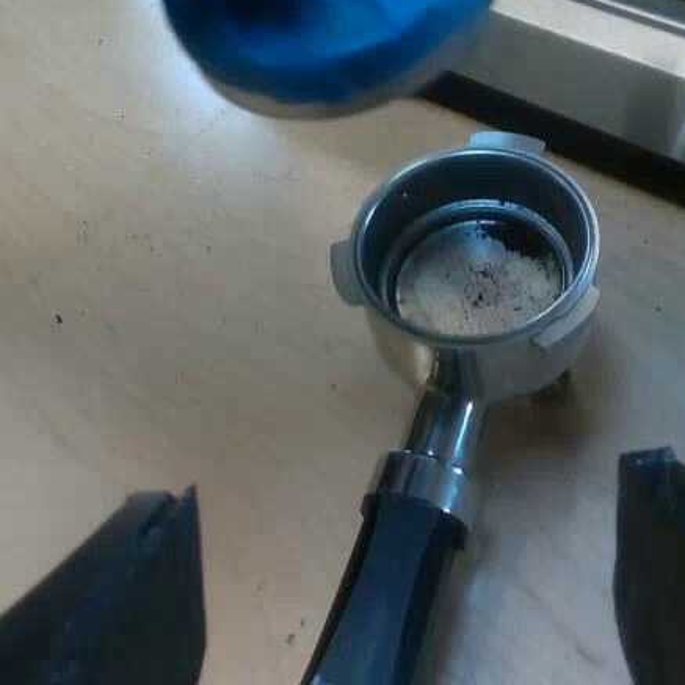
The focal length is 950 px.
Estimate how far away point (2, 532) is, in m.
0.267
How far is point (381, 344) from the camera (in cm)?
23.3
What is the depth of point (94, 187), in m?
0.353
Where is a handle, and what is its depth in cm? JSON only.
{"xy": [409, 540], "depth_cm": 21.3}
